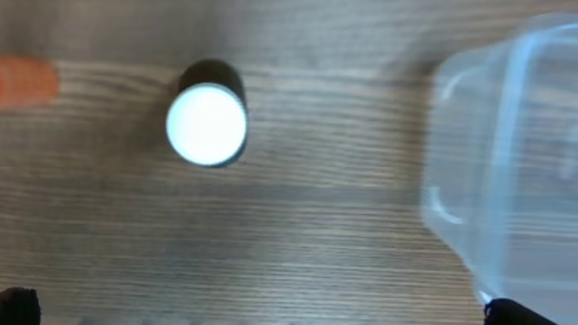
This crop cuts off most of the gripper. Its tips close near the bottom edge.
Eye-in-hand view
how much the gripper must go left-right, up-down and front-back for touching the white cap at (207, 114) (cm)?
left 1.8 cm / up 1.1 cm / forward 8.4 cm
